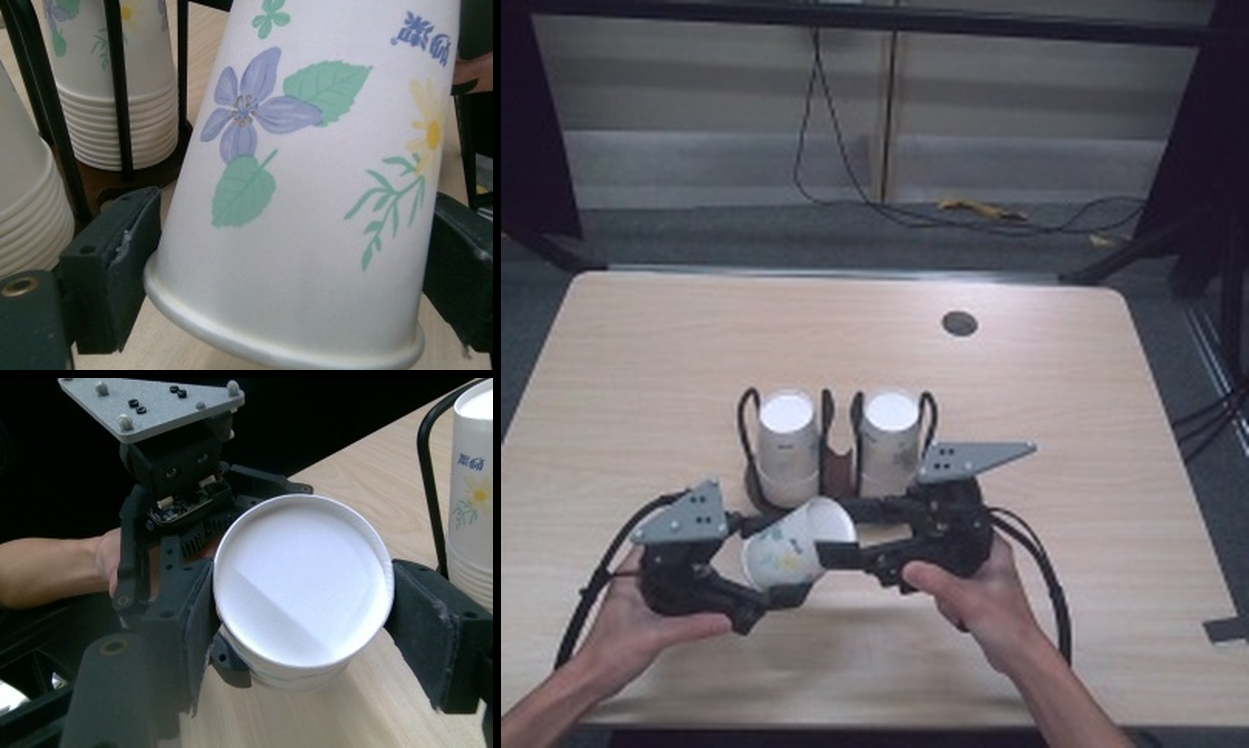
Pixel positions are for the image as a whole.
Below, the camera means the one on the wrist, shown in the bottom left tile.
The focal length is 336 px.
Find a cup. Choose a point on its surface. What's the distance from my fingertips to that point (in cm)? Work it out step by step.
Where the fingertips would meet: pixel (298, 582), depth ≈ 11.2 cm
Cup: pixel (301, 582), depth ≈ 9.0 cm
Ahead = object depth − fingertip depth = 9.0 − 11.2 = -2.2 cm
Right of the fingertips ≈ -0.1 cm
Down from the fingertips ≈ -0.1 cm
Distance = √(ahead² + right² + down²) = √((-2.2)² + (-0.1)² + (-0.1)²) = 2.2 cm
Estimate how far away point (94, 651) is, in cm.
6.5
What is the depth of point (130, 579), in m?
0.157
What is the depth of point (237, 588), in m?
0.089
